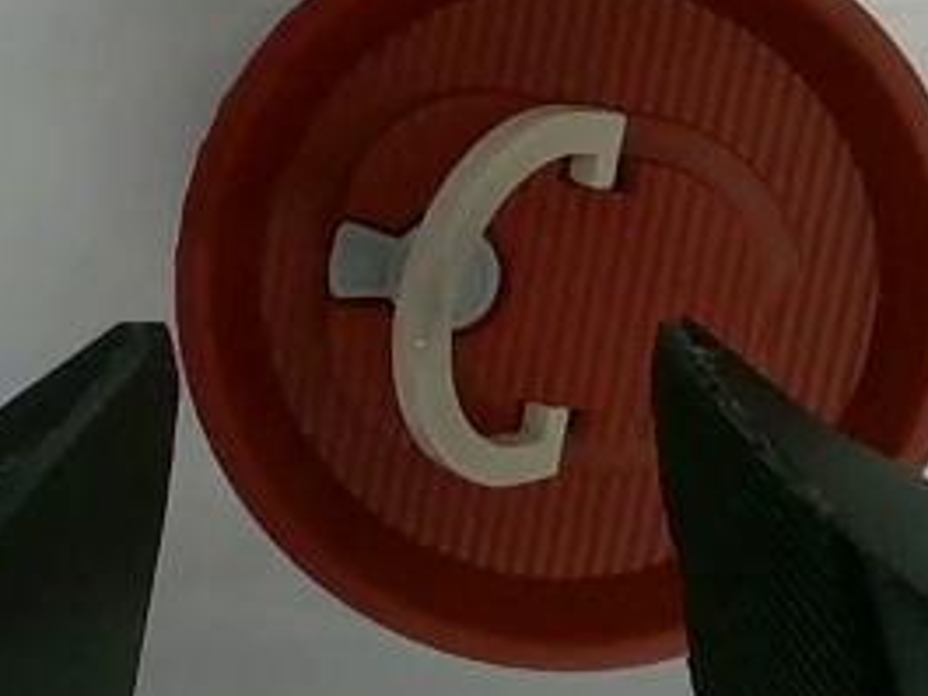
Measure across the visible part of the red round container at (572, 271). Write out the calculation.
Actual size ~ 11.4 cm
Edge pixels: (253, 513), (877, 26)
Size in pixels = sqrt((877 - 253)**2 + (513 - 26)**2) = 792 px
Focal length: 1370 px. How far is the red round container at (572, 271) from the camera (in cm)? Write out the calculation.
Depth = focal length * actual size / size in pixels = 1370 * 11.4 / 792 = 19.7 cm
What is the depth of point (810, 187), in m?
0.197
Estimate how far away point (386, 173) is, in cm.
19.5
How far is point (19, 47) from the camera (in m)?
0.255
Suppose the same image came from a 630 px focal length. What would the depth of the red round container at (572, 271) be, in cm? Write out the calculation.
Depth = focal length * actual size / size in pixels = 630 * 11.4 / 792 = 9.1 cm
